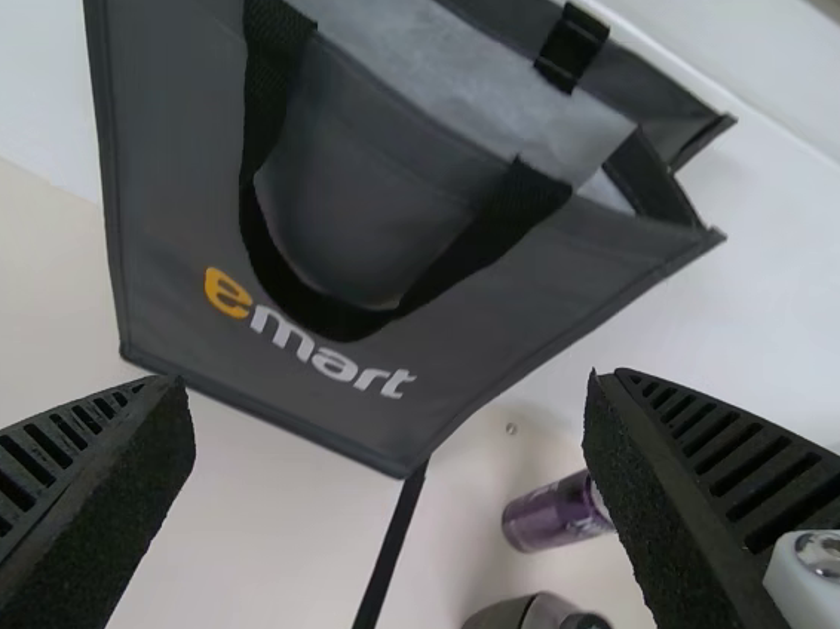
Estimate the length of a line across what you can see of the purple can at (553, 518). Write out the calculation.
Actual span ≈ 5.2 cm
Endpoints: (542, 489), (564, 543)
Span in the image = √((564 − 542)² + (543 − 489)²) = 58 px
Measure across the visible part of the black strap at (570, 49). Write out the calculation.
Actual span ≈ 2.6 cm
Endpoints: (548, 36), (591, 62)
Span in the image = √((591 − 548)² + (62 − 36)²) = 50 px
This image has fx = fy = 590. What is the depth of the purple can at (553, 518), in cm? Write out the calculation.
Distance from the camera = focal length × actual span ÷ span in the image = 590 × 5.2 ÷ 58 = 52.9 cm
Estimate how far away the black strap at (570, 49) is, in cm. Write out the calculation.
Distance from the camera = focal length × actual span ÷ span in the image = 590 × 2.6 ÷ 50 = 30.7 cm
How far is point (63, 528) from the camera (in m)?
0.072
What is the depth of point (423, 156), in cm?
23.5
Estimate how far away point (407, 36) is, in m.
0.327
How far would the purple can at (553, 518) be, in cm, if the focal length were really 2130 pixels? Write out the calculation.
Distance from the camera = focal length × actual span ÷ span in the image = 2130 × 5.2 ÷ 58 = 191.0 cm
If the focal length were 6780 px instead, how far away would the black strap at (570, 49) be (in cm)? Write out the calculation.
Distance from the camera = focal length × actual span ÷ span in the image = 6780 × 2.6 ÷ 50 = 352.6 cm
